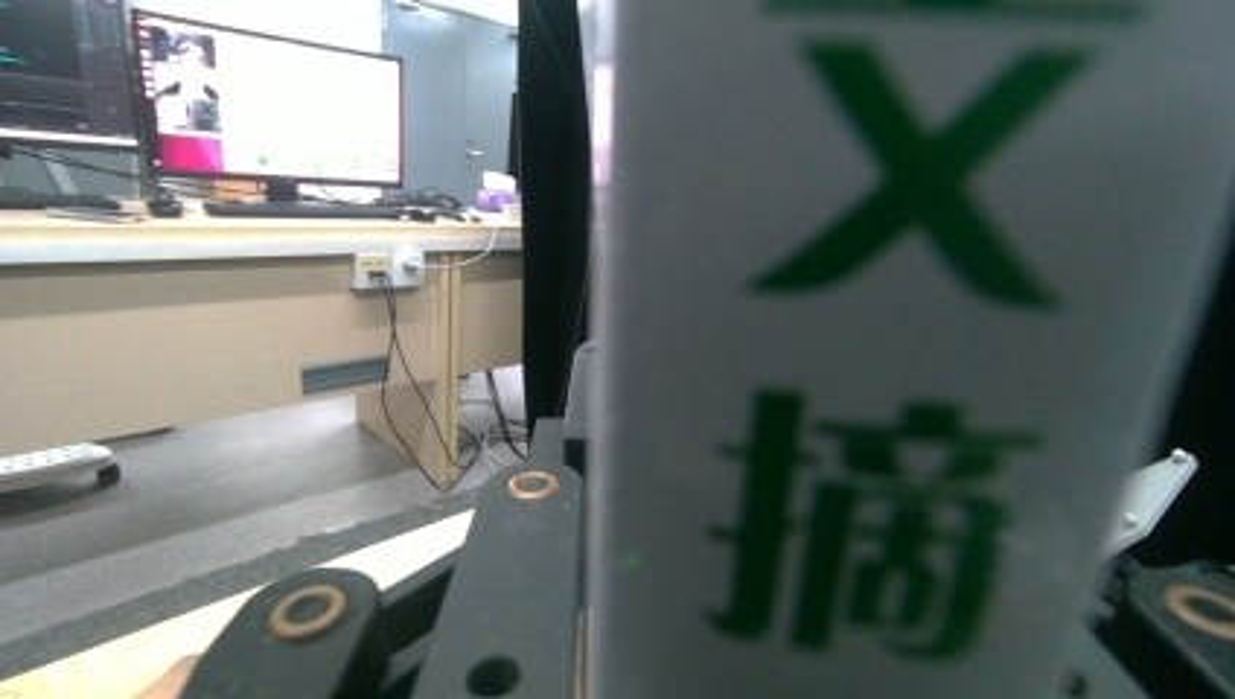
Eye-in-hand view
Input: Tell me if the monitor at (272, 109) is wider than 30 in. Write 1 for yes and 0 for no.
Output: 0
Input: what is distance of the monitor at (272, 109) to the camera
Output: ~1.590 m
